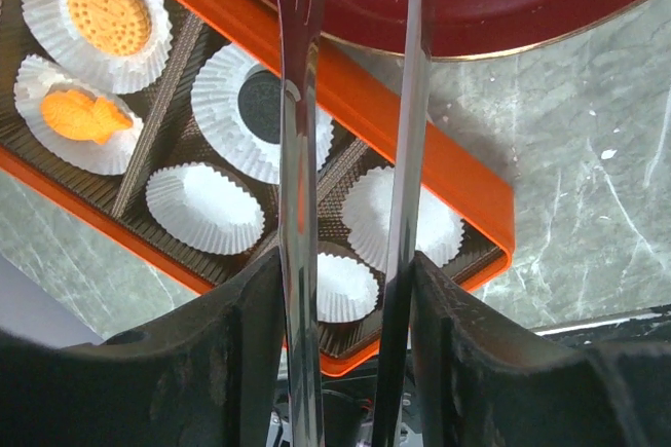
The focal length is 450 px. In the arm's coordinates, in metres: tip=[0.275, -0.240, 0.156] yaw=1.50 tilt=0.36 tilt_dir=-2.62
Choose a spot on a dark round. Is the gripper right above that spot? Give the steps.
Dark round: pixel (260, 87)
Where the gripper would land: (348, 255)
Error right in the picture ≈ -0.087 m
Error up in the picture ≈ 0.006 m
Picture right, in the arm's axes = (cos(yaw), sin(yaw)) = (cos(1.50), sin(1.50)) = (0.071, 0.997)
Picture up, in the arm's axes = (-sin(yaw), cos(yaw)) = (-0.997, 0.071)
Move = error right × picture right + error up × picture up = -0.087 × (0.071, 0.997) + 0.006 × (-0.997, 0.071) = (-0.012, -0.086) m
Target = tip + move = (0.275, -0.240) + (-0.012, -0.086) = (0.263, -0.326) m
Distance to move = √((-0.012)² + (-0.086)²) = 0.087 m
Lined up (within 0.02 m)? 0.087 ≥ 0.02, so no
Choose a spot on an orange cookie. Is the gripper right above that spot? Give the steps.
Orange cookie: pixel (109, 14)
Where the gripper would land: (348, 255)
Error right in the picture ≈ -0.180 m
Error up in the picture ≈ 0.042 m
Picture right, in the arm's axes = (cos(yaw), sin(yaw)) = (cos(1.50), sin(1.50)) = (0.071, 0.997)
Picture up, in the arm's axes = (-sin(yaw), cos(yaw)) = (-0.997, 0.071)
Move = error right × picture right + error up × picture up = -0.180 × (0.071, 0.997) + 0.042 × (-0.997, 0.071) = (-0.055, -0.176) m
Target = tip + move = (0.275, -0.240) + (-0.055, -0.176) = (0.220, -0.416) m
Distance to move = √((-0.055)² + (-0.176)²) = 0.184 m
Lined up (within 0.02 m)? 0.184 ≥ 0.02, so no
